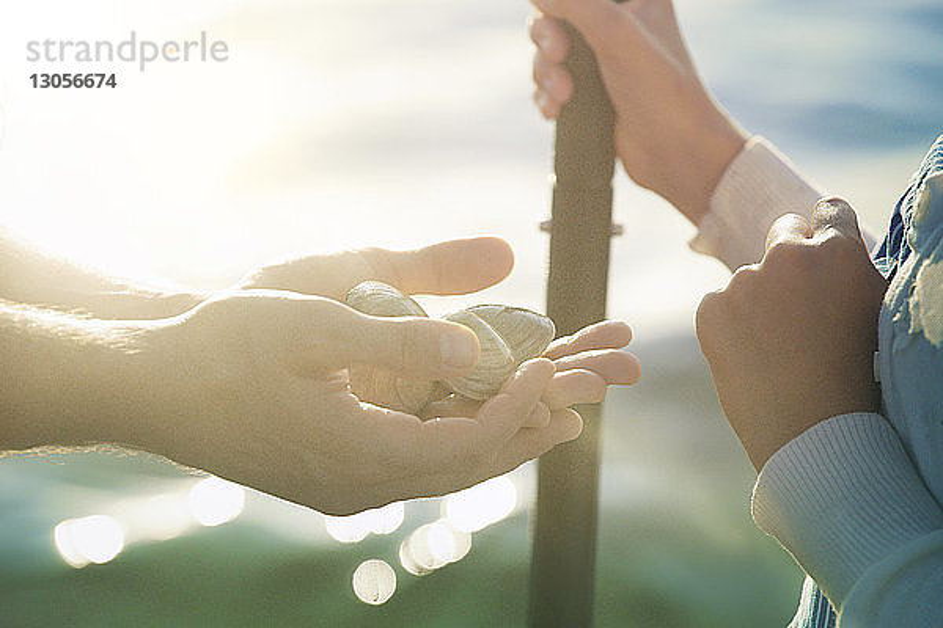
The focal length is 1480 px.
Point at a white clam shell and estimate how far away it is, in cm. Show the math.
Pixel: (500, 346)
Edge pixels: (459, 393), (530, 311)
Size in pixels = sqrt((530 - 459)^2 + (393 - 311)^2) = 108 px
Physical size: about 4.2 cm
Distance from the camera = focal length * physical size / size in pixels = 1480 * 4.2 / 108 = 57.6 cm
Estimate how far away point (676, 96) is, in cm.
67.2
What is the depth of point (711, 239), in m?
0.680
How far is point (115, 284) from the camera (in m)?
0.626
